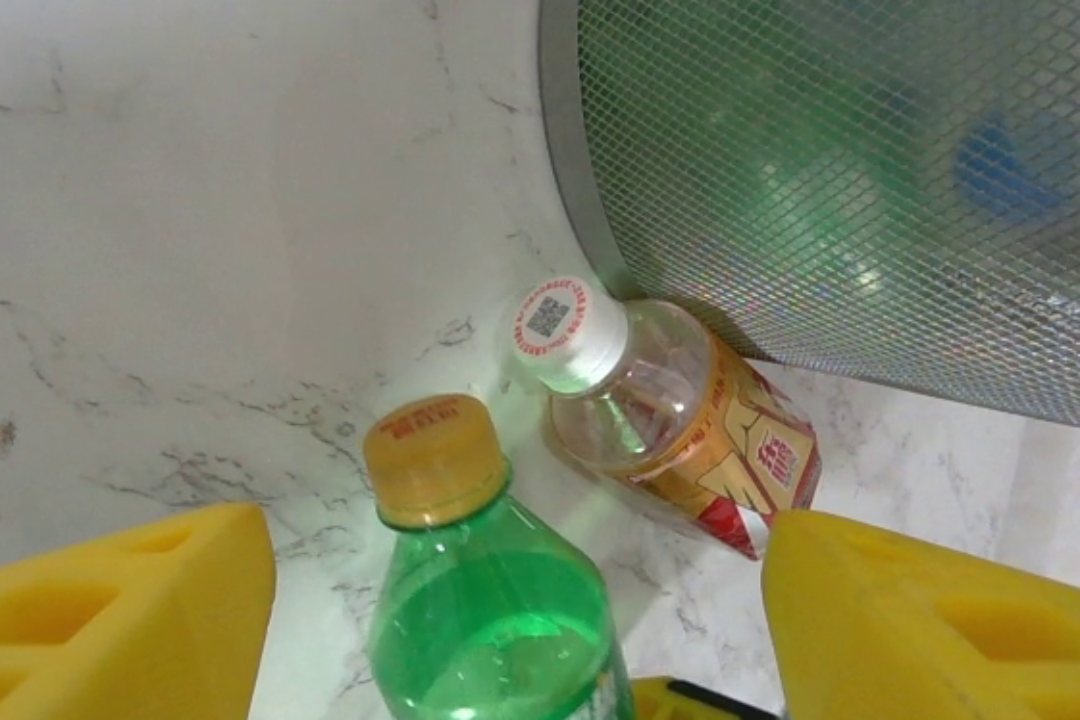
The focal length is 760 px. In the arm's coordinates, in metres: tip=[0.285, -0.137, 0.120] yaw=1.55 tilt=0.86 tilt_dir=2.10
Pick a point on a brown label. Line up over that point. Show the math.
Brown label: pixel (738, 443)
Where the gripper would land: (188, 400)
Offset right in the picture ~ 0.141 m
Offset up in the picture ~ -0.025 m
Picture right, in the arm's axes = (cos(yaw), sin(yaw)) = (cos(1.55), sin(1.55)) = (0.021, 1.000)
Picture up, in the arm's axes = (-sin(yaw), cos(yaw)) = (-1.000, 0.021)
Move = offset right * picture right + offset up * picture up = 0.141 * (0.021, 1.000) + (-0.025) * (-1.000, 0.021) = (0.028, 0.140) m
New position = tip + move = (0.285, -0.137) + (0.028, 0.140) = (0.313, 0.003) m
Distance to move = sqrt(0.028**2 + 0.140**2) = 0.143 m
Lined up to begin with (within 0.02 m)? 0.143 >= 0.02, so no
